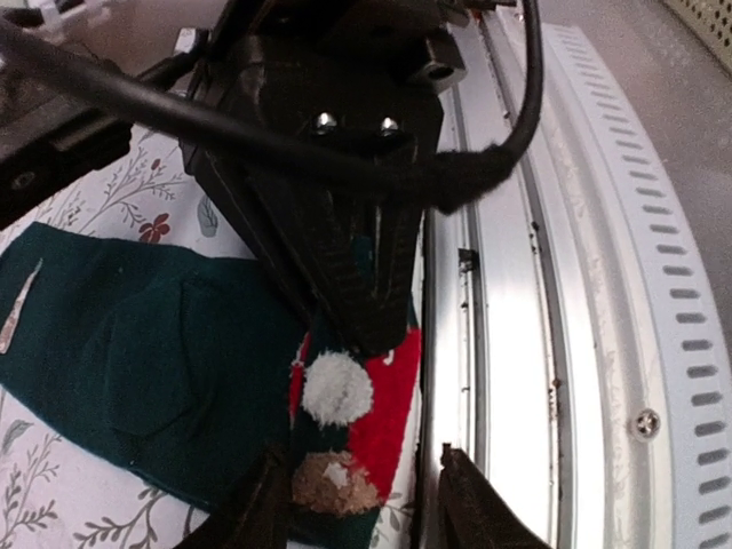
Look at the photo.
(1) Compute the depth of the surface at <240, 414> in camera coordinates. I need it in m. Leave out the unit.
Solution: 0.113
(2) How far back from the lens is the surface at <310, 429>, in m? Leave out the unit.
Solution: 0.093
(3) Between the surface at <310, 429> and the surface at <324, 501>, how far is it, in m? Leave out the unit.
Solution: 0.019
